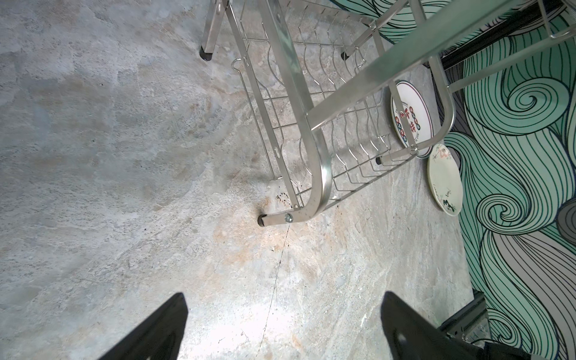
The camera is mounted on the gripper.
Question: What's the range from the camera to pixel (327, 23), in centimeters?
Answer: 43 cm

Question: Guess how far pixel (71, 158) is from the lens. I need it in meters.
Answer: 0.19 m

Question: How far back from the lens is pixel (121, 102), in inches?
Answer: 9 in

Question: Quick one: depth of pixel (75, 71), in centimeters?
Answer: 20 cm

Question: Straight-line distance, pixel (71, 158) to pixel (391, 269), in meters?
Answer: 0.51 m

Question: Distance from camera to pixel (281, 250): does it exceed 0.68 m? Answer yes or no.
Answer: no

